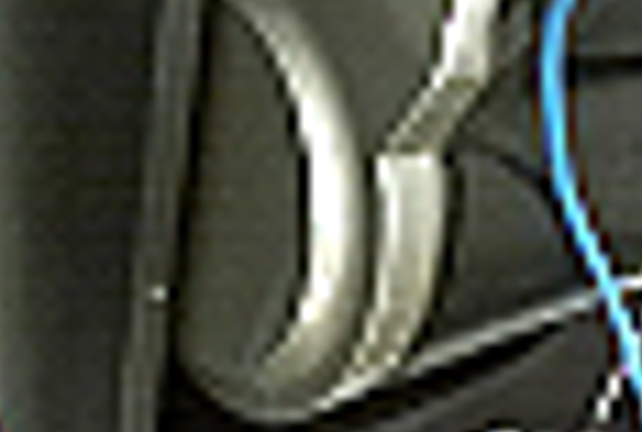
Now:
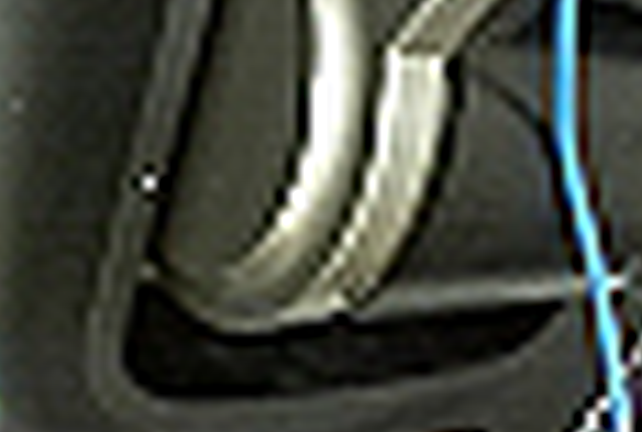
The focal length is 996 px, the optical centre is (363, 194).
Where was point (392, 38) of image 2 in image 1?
[383, 142]
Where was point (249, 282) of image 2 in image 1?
[274, 381]
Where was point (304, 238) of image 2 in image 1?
[329, 327]
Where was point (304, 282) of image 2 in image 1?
[329, 378]
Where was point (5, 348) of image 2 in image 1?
out of view
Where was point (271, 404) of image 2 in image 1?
out of view
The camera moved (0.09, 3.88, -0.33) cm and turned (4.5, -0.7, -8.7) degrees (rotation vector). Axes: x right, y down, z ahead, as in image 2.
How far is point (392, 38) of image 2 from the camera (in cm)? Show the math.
Same point in image 1: (383, 142)
Lens distortion: small
Corrected for the turn = (383, 142) rotated by (-4.5, 0.7, 8.7) degrees = (397, 225)
Shift in y = 225 − 38 = 187 px
Pixels from centre = 225 − 194 = 31 px
Depth = (focal length × move down − pixels from centre × move ahead) ÷ shift = (996 × 3.88 − 31 × (-0.33)) ÷ 187 = (3864.48 − (-10.23)) ÷ 187 = 3874.71 ÷ 187 = 20.7 cm
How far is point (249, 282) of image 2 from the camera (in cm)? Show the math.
Same point in image 1: (274, 381)
Lens distortion: small
Corrected for the turn = (274, 381) rotated by (-4.5, 0.7, 8.7) degrees = (251, 448)
Shift in y = 448 − 282 = 166 px
Pixels from centre = 448 − 194 = 254 px
Depth = (focal length × move down − pixels from centre × move ahead) ÷ shift = (996 × 3.88 − 254 × (-0.33)) ÷ 166 = (3864.48 − (-83.82)) ÷ 166 = 3948.3 ÷ 166 = 23.8 cm
